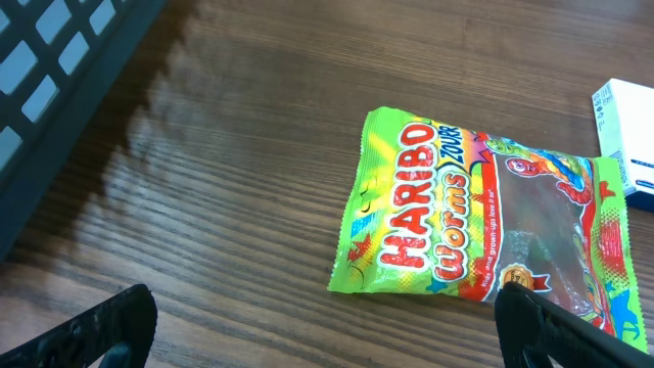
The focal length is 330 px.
Q1. is the white box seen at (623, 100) on the gripper's right side
Yes or no?
A1. yes

Q2. Tell the distance of the fingers tips to the green-and-red packet. Reply in plain English.
A2. My estimate: 4.9in.

Q3. how far in front of the tool tip is the white box, along the approach
Reply in plain English.
A3. Around 7.5in forward.

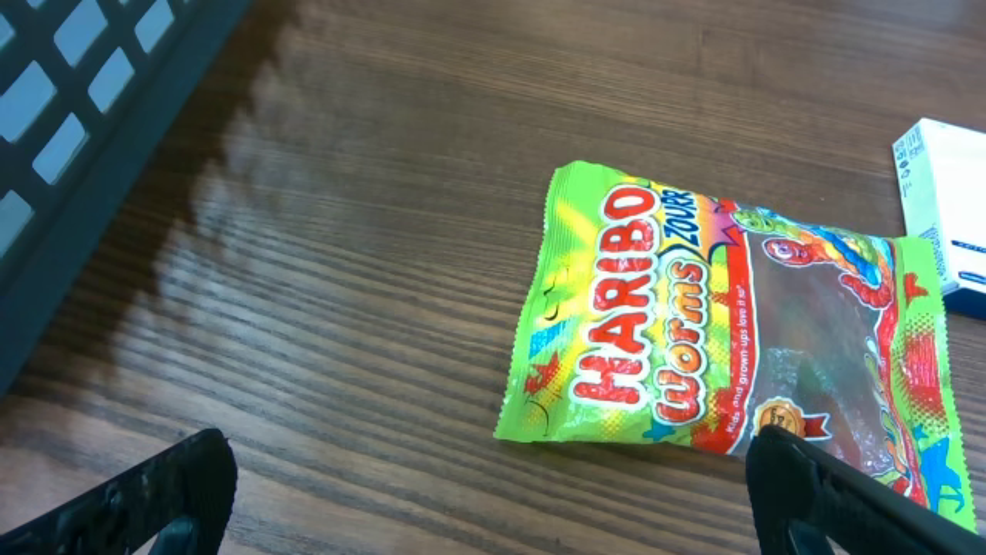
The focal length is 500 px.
Q4. is the white box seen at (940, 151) on the gripper's right side
Yes or no?
A4. yes

Q5. how far in front of the tool tip is the white box, along the approach
Reply in plain English.
A5. Around 7.5in forward.

